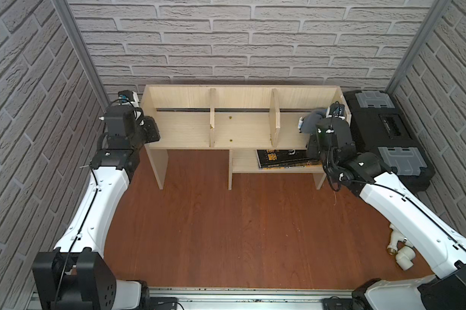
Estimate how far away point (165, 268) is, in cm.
83.6
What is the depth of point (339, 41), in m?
0.99
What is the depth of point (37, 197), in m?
0.78
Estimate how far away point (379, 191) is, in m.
0.50
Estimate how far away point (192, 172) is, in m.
1.05
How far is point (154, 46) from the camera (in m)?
1.00
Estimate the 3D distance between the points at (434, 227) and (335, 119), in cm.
26.0
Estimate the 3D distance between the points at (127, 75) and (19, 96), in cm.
44.5
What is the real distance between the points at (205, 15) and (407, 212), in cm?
80.5
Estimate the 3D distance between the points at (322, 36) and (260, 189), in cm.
59.1
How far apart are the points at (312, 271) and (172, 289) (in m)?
0.43
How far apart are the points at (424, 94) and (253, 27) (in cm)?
64.1
